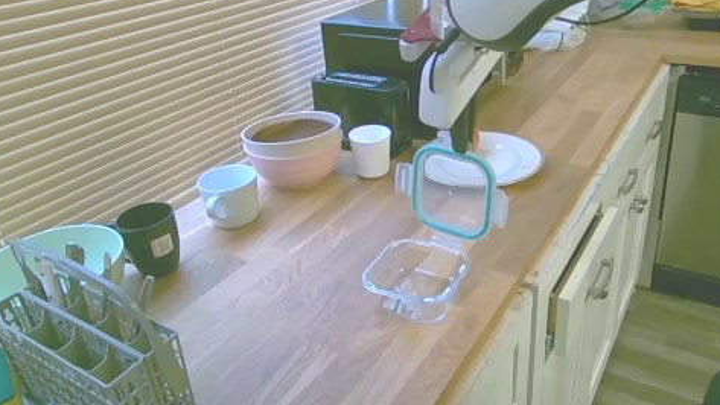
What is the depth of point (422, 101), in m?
0.654
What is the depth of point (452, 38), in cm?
63.9
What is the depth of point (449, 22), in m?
0.642
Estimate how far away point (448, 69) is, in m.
0.629
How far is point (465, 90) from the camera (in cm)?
68.2
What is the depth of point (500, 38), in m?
0.514
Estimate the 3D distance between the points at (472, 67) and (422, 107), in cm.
8.3
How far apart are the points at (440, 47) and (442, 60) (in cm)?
1.4
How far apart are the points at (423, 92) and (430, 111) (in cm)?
2.3
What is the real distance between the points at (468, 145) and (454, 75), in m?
0.166
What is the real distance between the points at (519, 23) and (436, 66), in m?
0.139
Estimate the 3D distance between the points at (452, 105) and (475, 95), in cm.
9.9
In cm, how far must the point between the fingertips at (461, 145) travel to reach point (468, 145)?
1.6
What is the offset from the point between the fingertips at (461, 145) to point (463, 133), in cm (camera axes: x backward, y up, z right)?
3.1, 1.4, -0.1
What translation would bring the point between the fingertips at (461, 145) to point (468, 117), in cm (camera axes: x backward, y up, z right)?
5.1, 3.2, 0.2
